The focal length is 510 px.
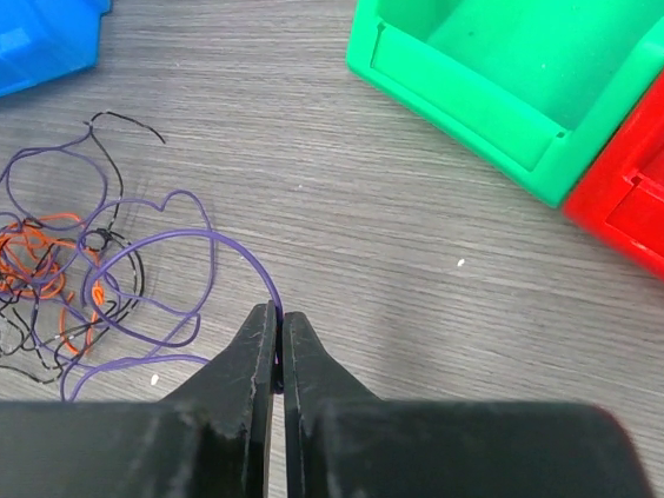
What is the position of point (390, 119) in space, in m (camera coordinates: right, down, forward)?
(0.030, -0.067, 0.270)

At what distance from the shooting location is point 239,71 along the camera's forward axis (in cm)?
30.8

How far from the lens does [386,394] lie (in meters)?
0.236

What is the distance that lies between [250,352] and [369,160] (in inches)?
7.15

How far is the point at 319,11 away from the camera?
0.987 feet

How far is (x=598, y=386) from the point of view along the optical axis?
0.214m

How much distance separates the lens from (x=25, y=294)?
1.033 feet

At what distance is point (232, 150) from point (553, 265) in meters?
0.180

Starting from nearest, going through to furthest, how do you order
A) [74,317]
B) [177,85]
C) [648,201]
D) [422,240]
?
[648,201] < [422,240] < [74,317] < [177,85]

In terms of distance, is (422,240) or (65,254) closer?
(422,240)

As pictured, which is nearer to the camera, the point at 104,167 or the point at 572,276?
the point at 572,276

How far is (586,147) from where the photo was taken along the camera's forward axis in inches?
7.45

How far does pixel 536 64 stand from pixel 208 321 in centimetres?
20.9

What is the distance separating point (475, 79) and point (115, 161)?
225 mm

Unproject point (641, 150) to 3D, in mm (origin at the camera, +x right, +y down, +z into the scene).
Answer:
(103, -33, 179)

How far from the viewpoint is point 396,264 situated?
25.0 cm

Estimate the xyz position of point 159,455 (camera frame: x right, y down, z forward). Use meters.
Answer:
(-0.011, 0.013, 0.031)

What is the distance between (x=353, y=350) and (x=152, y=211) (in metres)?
0.150

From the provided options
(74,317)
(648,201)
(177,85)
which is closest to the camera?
(648,201)

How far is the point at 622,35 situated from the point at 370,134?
0.121 m

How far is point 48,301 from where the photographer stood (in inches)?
12.14

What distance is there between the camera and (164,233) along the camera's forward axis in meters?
0.291
